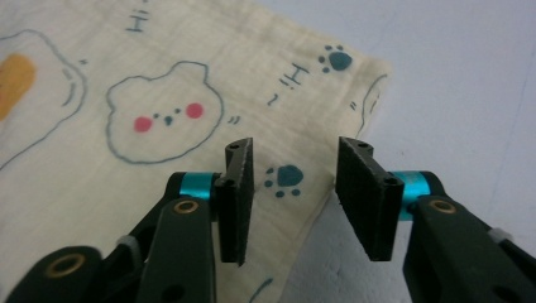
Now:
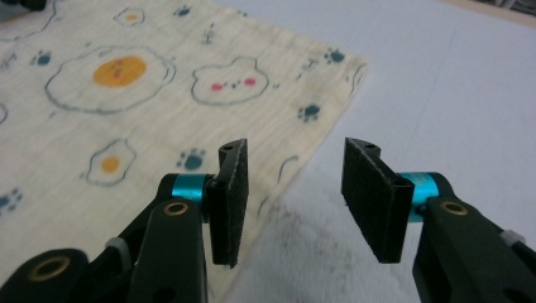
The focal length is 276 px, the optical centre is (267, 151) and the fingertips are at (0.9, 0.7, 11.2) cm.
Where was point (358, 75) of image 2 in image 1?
[372, 96]
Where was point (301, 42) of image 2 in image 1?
[284, 30]
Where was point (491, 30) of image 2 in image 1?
out of view
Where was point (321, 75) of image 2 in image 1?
[311, 98]
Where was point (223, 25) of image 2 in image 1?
out of view
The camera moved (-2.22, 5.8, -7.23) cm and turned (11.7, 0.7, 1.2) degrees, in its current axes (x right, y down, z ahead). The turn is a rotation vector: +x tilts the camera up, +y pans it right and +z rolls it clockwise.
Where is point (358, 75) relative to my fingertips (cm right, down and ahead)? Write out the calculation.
In image 1: (372, 96)
Lens distortion: small
Corrected for the turn = (372, 96) rotated by (-11.7, -0.7, -1.2) degrees = (366, 151)
Shift in y = 151 − 75 = 76 px
Pixels from centre = 151 − 151 = 0 px
Depth = (focal length × move down − pixels from centre × move ahead) ÷ shift = (276 × 5.8 − 0 × (-7.23)) ÷ 76 = (1600.8 − 0) ÷ 76 = 1600.8 ÷ 76 = 21.1 cm
Right of the camera = (x − centre x) × depth ÷ focal length = (358 − 267) × 21.1 ÷ 276 = 7.0 cm
Down from the camera = (y − centre y) × depth ÷ focal length = (75 − 151) × 21.1 ÷ 276 = -5.8 cm
Offset = (right, down, depth) − fingertips = (7.0, -5.8, 21.1) − (0.9, 0.7, 11.2) = (6.1, -6.5, 9.9) cm
Would the fingertips close on that exact spot? no
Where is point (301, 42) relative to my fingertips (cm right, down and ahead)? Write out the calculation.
In image 1: (284, 30)
Lens distortion: small
Corrected for the turn = (284, 30) rotated by (-11.7, -0.7, -1.2) degrees = (278, 92)
Shift in y = 92 − 42 = 50 px
Pixels from centre = 92 − 151 = -59 px
Depth = (focal length × move down − pixels from centre × move ahead) ÷ shift = (276 × 5.8 − (-59) × (-7.23)) ÷ 50 = (1600.8 − 426.57) ÷ 50 = 1174.23 ÷ 50 = 23.5 cm
Right of the camera = (x − centre x) × depth ÷ focal length = (301 − 267) × 23.5 ÷ 276 = 2.9 cm
Down from the camera = (y − centre y) × depth ÷ focal length = (42 − 151) × 23.5 ÷ 276 = -9.3 cm
Offset = (right, down, depth) − fingertips = (2.9, -9.3, 23.5) − (0.9, 0.7, 11.2) = (2.0, -10.0, 12.3) cm
Would the fingertips close on that exact spot? no
